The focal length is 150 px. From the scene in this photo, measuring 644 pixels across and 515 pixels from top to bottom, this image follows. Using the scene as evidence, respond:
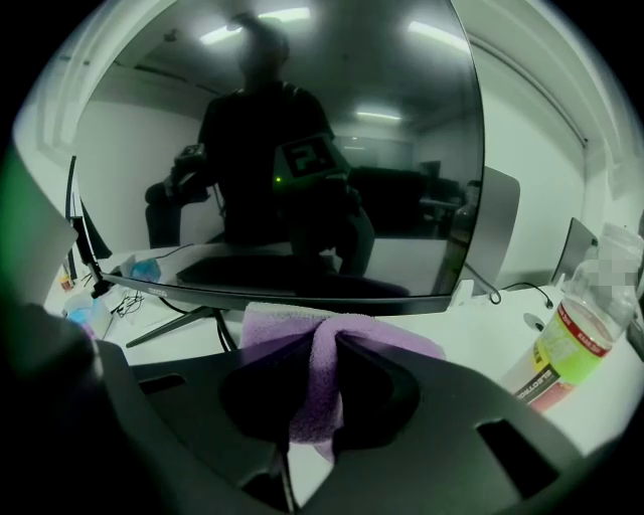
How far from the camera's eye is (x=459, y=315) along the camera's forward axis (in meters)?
0.246

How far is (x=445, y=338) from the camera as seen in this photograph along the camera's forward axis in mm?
206
